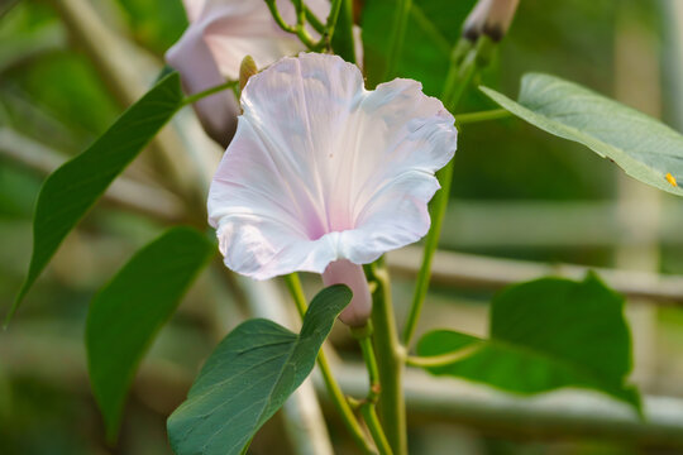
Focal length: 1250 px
Query: What distance is the heart-shaped green leaf located at (94, 173) from the camera at? [cm] Return JSON.
Result: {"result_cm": 43.3}
